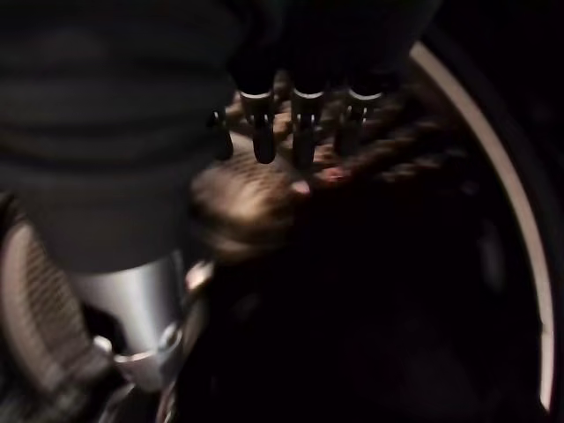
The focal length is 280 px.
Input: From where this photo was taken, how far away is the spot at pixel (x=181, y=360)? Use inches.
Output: 3.8 in
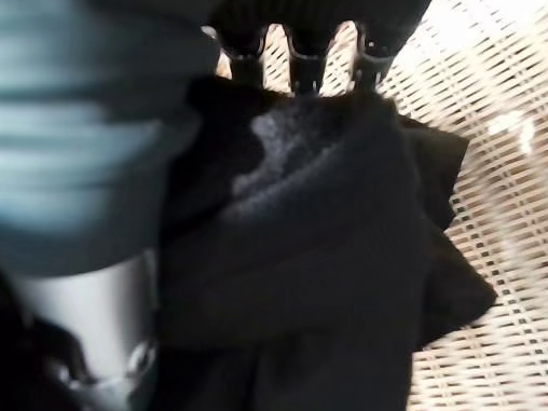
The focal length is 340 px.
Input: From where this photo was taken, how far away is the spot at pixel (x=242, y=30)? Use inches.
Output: 3.3 in
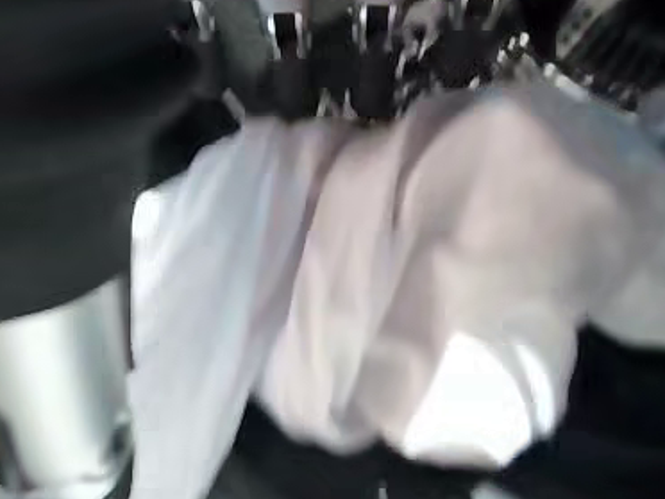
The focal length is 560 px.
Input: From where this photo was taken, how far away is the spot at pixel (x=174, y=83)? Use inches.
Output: 2.4 in
